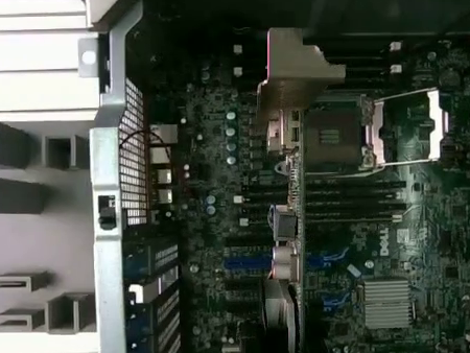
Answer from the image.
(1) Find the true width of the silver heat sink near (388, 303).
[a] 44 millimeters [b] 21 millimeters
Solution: a
